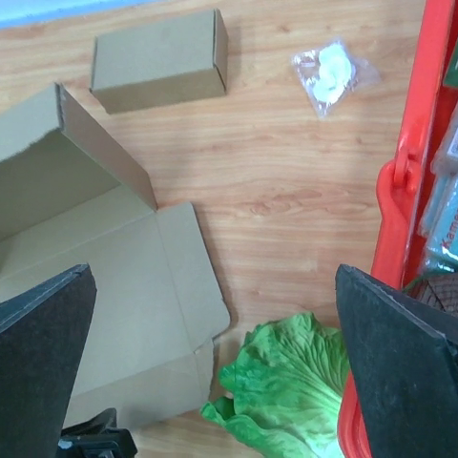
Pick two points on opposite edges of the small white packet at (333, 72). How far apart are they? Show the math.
Physical size ≈ 7.3 cm
Edge pixels: (305, 88), (359, 59)
Apparent size = √((359 − 305)² + (88 − 59)²) = 61 px
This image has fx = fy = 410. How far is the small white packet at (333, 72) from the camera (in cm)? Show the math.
Distance from the camera = focal length × physical size ÷ apparent size = 410 × 7.3 ÷ 61 = 49.1 cm
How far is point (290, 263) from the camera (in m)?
0.455
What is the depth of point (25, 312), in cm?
9.9
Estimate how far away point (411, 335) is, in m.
0.091
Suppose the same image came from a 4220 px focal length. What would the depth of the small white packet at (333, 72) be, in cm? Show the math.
Distance from the camera = focal length × physical size ÷ apparent size = 4220 × 7.3 ÷ 61 = 505.0 cm
